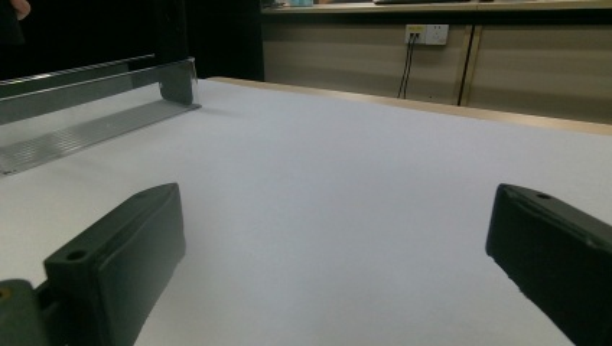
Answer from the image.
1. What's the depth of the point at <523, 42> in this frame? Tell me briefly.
Maybe 4.0 feet.
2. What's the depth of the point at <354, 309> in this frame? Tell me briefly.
Maybe 0.6 feet.
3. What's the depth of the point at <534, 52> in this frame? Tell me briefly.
Maybe 4.0 feet.
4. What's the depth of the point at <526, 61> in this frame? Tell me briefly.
Maybe 4.1 feet.
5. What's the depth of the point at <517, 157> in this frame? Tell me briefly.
Maybe 1.0 feet.
